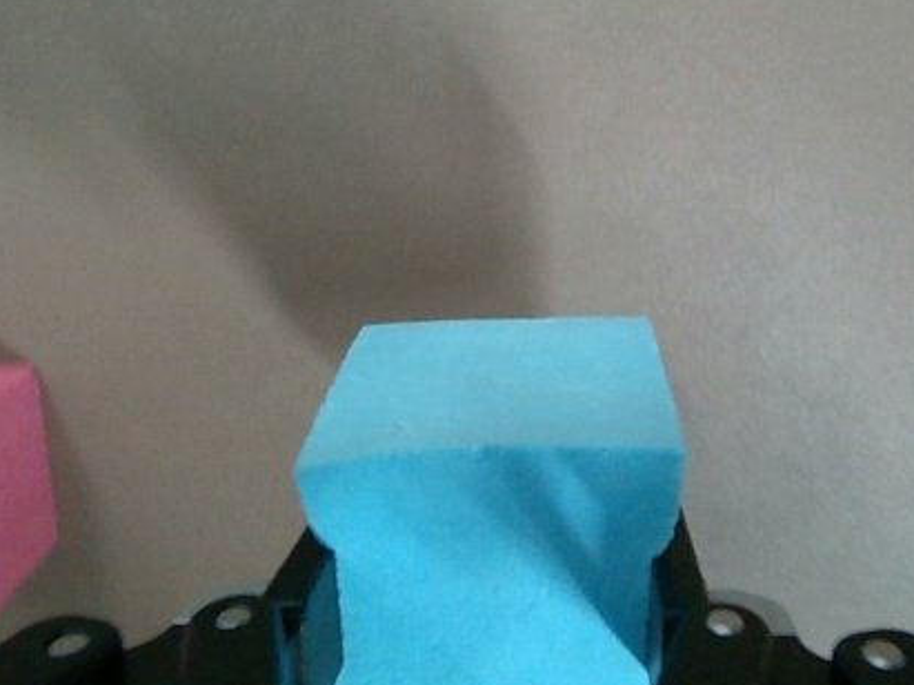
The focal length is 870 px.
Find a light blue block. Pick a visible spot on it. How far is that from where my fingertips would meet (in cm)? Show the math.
Where the fingertips would meet: at (502, 573), depth ≈ 16.4 cm
Light blue block: at (492, 461), depth ≈ 13.0 cm
Ahead = object depth - fingertip depth = 13.0 - 16.4 = -3.4 cm
Right of the fingertips ≈ 0.1 cm
Down from the fingertips ≈ -3.0 cm
Total distance = sqrt(ahead^2 + right^2 + down^2) = sqrt((-3.4)^2 + 0.1^2 + (-3.0)^2) = 4.5 cm
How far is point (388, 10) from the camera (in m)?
0.228
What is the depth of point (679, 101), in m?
0.237
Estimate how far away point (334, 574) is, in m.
0.137
